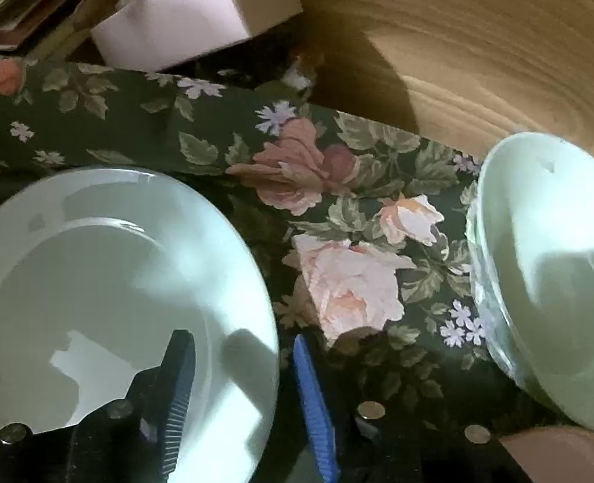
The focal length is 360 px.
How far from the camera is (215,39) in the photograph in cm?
11.2

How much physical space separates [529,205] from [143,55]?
0.651 feet

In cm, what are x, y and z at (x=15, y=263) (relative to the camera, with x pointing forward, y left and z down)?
(14.5, 14.6, 1.0)

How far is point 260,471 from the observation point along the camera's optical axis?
0.381 ft

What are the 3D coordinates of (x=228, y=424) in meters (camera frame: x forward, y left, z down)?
(0.115, 0.023, 0.066)

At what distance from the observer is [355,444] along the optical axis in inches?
2.77

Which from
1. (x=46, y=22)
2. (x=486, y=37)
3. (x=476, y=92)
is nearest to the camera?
(x=46, y=22)

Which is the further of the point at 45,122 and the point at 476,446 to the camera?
the point at 45,122

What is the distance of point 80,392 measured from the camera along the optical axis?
124mm

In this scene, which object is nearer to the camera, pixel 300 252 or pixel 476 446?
pixel 476 446

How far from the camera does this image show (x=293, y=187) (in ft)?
0.54

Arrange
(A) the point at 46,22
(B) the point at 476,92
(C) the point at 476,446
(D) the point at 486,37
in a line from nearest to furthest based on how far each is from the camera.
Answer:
(C) the point at 476,446 → (A) the point at 46,22 → (D) the point at 486,37 → (B) the point at 476,92

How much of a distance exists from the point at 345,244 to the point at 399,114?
91mm

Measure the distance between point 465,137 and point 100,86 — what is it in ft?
0.61

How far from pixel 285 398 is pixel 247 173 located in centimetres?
9.3

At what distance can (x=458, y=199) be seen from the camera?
7.27 inches

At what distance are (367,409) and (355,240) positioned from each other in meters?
0.10

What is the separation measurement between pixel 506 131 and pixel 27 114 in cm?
23.2

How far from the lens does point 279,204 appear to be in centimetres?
17.1

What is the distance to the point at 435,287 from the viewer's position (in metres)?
0.16

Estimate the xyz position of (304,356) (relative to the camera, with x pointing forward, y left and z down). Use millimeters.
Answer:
(103, -3, 34)

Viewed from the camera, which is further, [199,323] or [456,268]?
[456,268]

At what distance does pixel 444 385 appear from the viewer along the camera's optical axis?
13.6 cm
